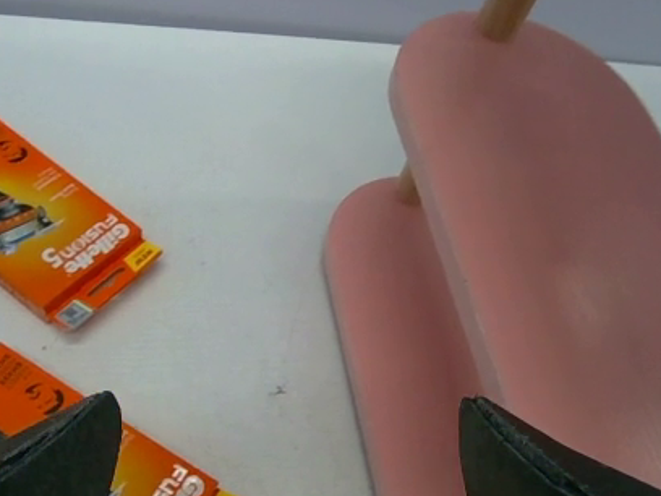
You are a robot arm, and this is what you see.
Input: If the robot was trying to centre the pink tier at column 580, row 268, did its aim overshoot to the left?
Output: yes
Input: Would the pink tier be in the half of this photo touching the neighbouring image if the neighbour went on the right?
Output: yes
